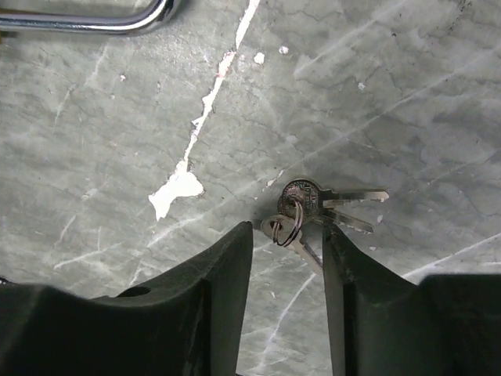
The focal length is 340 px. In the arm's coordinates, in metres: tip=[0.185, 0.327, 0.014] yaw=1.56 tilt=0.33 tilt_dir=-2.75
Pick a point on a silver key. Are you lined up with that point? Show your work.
Silver key: pixel (298, 246)
Spot straight below the gripper: (288, 229)
Error right in the image: about 0.004 m
Error up in the image: about -0.011 m
Image right, in the arm's axes = (cos(yaw), sin(yaw)) = (cos(1.56), sin(1.56)) = (0.011, 1.000)
Image up, in the arm's axes = (-sin(yaw), cos(yaw)) = (-1.000, 0.011)
Move = error right * image right + error up * image up = 0.004 * (0.011, 1.000) + (-0.011) * (-1.000, 0.011) = (0.011, 0.004) m
Target = tip + move = (0.185, 0.327) + (0.011, 0.004) = (0.196, 0.331) m
Length of the move = sqrt(0.011^2 + 0.004^2) = 0.012 m
Lined up (within 0.02 m)? 0.012 < 0.02, so yes
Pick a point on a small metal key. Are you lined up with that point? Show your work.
Small metal key: pixel (318, 199)
Spot straight below the gripper: (288, 229)
Error right in the image: about 0.013 m
Error up in the image: about 0.015 m
Image right, in the arm's axes = (cos(yaw), sin(yaw)) = (cos(1.56), sin(1.56)) = (0.011, 1.000)
Image up, in the arm's axes = (-sin(yaw), cos(yaw)) = (-1.000, 0.011)
Move = error right * image right + error up * image up = 0.013 * (0.011, 1.000) + 0.015 * (-1.000, 0.011) = (-0.015, 0.013) m
Target = tip + move = (0.185, 0.327) + (-0.015, 0.013) = (0.170, 0.340) m
Length of the move = sqrt((-0.015)^2 + 0.013^2) = 0.01985 m
Lined up (within 0.02 m)? 0.01985 < 0.02, so yes
